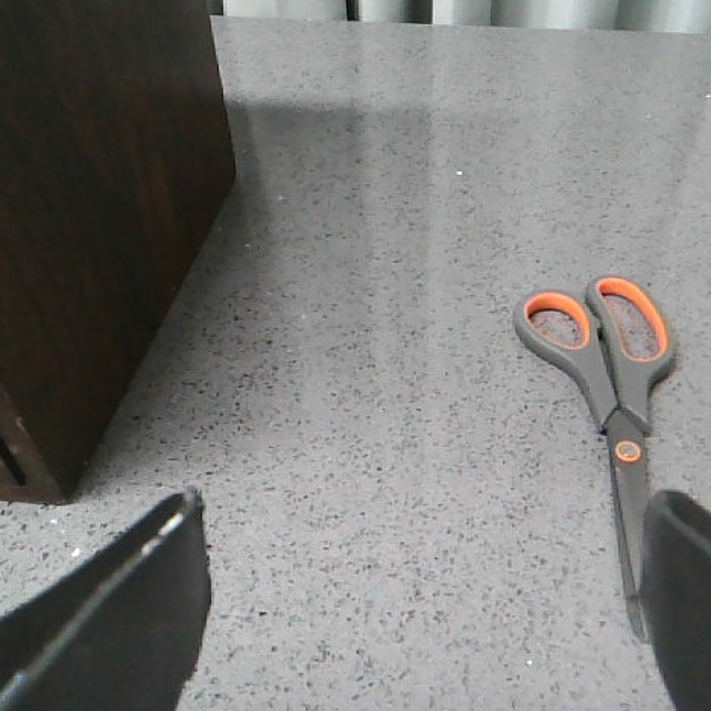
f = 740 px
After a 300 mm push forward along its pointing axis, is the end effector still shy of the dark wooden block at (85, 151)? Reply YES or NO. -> NO
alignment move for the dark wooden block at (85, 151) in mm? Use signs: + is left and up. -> (133, 37)
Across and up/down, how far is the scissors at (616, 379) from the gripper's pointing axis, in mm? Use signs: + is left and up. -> (-91, -72)
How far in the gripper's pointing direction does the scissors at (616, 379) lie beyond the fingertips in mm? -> 226
